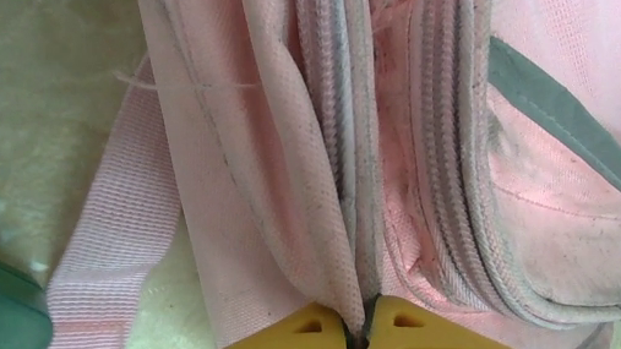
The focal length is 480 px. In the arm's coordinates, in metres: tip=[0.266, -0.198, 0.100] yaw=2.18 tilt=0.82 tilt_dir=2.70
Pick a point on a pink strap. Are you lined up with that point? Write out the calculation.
Pink strap: at (105, 249)
Spot straight below the gripper: (222, 257)
Gap right in the picture ≈ -0.023 m
Gap up in the picture ≈ 0.000 m
Picture right, in the arm's axes = (cos(yaw), sin(yaw)) = (cos(2.18), sin(2.18)) = (-0.572, 0.820)
Picture up, in the arm's axes = (-sin(yaw), cos(yaw)) = (-0.820, -0.572)
Move = gap right × picture right + gap up × picture up = -0.023 × (-0.572, 0.820) + 0.000 × (-0.820, -0.572) = (0.013, -0.019) m
Target = tip + move = (0.266, -0.198) + (0.013, -0.019) = (0.279, -0.217) m
Length of the move = √(0.013² + (-0.019)²) = 0.023 m
Lined up (within 0.02 m)? 0.023 ≥ 0.02, so no
